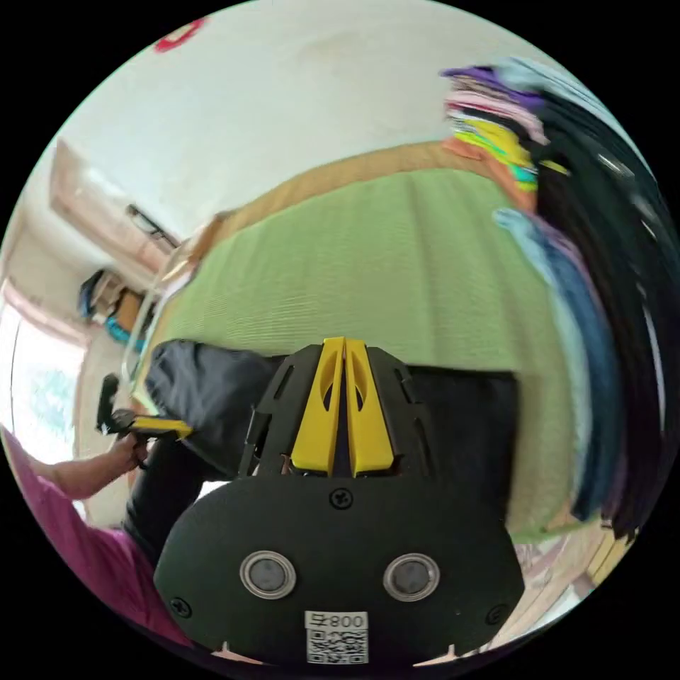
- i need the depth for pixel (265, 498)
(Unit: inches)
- 1.7 inches
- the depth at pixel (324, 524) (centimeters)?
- 3.8 centimeters
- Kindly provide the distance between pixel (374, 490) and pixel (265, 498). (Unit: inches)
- 1.2 inches
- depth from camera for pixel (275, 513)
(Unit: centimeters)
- 3.9 centimeters
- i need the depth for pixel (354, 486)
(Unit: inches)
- 1.9 inches
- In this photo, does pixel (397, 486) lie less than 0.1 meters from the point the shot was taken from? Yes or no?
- yes
